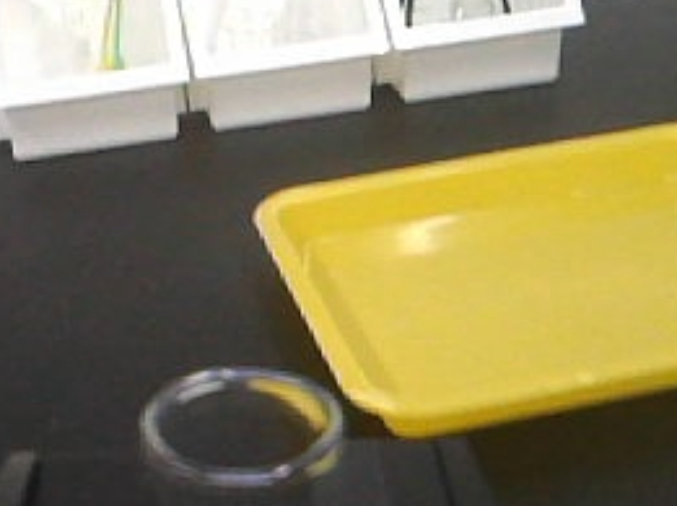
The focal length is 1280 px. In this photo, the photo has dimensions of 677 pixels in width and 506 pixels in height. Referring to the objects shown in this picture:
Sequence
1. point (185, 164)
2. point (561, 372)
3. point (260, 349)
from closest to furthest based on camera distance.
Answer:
point (561, 372), point (260, 349), point (185, 164)

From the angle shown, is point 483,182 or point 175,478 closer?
point 175,478

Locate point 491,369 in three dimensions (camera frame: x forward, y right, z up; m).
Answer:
(0.696, 0.082, -0.063)

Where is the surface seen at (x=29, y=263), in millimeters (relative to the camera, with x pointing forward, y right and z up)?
(835, -205, -7)

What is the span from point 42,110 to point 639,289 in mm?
469

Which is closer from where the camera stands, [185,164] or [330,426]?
[330,426]

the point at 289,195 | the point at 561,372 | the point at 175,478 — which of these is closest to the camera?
the point at 175,478

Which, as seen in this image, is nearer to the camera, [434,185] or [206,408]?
[206,408]

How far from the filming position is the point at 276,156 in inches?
38.18

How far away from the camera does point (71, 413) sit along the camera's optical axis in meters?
0.682

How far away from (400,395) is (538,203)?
238 millimetres

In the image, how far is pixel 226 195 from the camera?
913 millimetres

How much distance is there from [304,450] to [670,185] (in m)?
0.808

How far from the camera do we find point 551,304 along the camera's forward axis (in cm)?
75.3

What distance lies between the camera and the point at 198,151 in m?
0.984

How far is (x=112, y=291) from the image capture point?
0.796 meters

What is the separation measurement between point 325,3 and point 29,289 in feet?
1.457

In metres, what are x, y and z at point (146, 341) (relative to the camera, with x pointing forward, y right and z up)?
(0.743, -0.112, -0.052)

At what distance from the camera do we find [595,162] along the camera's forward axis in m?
0.872

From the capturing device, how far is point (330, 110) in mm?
1037

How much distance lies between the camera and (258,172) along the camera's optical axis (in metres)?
0.947

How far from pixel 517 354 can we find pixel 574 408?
57 millimetres

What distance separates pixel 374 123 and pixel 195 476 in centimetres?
92.4
